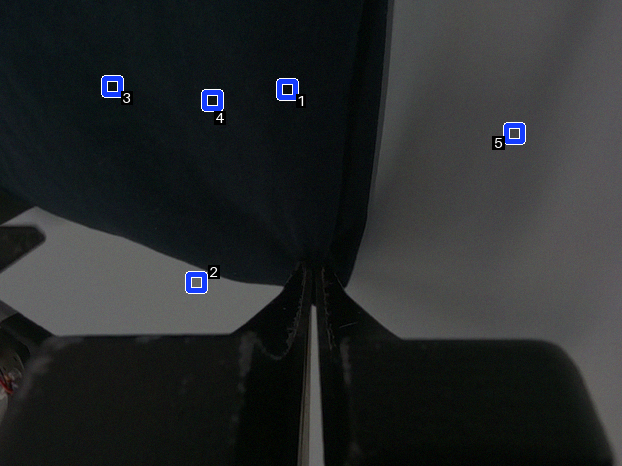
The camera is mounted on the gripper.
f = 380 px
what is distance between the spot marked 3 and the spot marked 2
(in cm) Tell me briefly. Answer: Roughly 11.5cm.
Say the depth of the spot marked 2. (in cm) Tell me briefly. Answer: Somewhere near 21.5cm.
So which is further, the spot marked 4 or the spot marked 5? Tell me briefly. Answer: Farther: the spot marked 4
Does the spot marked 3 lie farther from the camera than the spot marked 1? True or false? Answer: True
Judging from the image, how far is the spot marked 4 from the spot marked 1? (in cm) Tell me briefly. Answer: Around 4.0cm.
